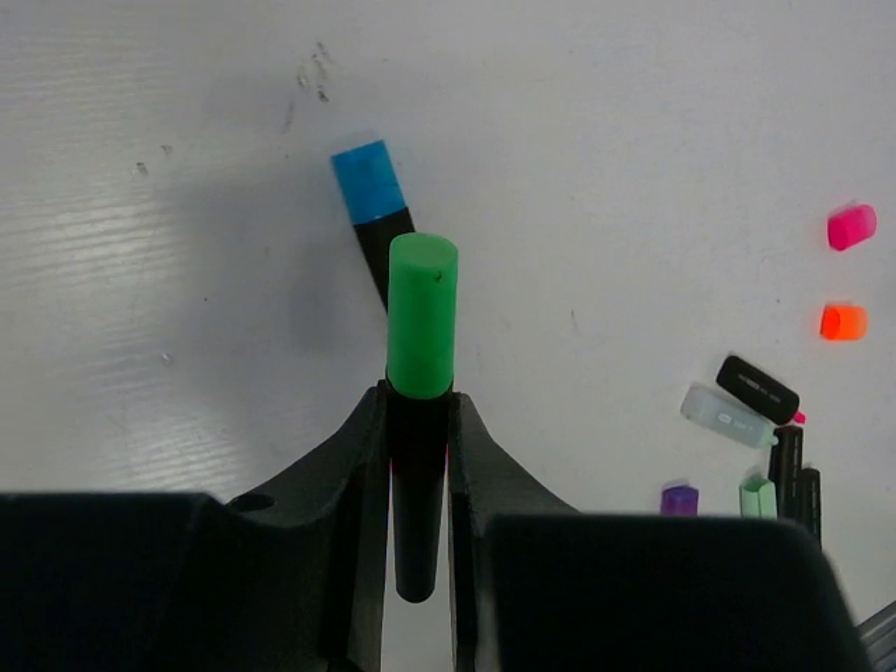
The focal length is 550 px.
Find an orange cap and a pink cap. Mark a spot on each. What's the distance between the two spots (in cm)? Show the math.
Orange cap: at (844, 322), depth ≈ 40.9 cm
Pink cap: at (854, 224), depth ≈ 39.4 cm
Offset across the image ≈ 7.1 cm
Depth offset = 40.9 − 39.4 = 1.5 cm
Distance = √(offset across the image² + depth offset²) = √(7.1² + 1.5²) = 7.3 cm
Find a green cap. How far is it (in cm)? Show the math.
Position in the image: (422, 258)
Edge pixels: (418, 398), (424, 234)
Size in the image = √((424 − 418)² + (398 − 234)²) = 164 px
Physical size ≈ 3.8 cm
Depth = focal length × physical size / size in the image = 550 × 3.8 / 164 = 12.7 cm
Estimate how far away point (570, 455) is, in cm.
34.3
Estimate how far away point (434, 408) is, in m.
0.134
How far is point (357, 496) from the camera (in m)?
0.082
